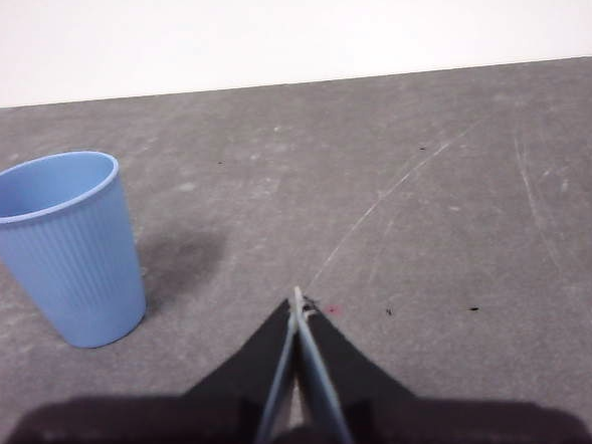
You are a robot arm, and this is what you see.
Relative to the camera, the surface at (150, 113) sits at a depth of 680 mm.
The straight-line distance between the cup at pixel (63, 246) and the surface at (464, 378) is 227 mm.
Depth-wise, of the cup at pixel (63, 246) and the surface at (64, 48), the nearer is the cup at pixel (63, 246).
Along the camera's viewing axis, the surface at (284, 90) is 701 mm out.
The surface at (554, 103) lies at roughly 538 mm from the camera.
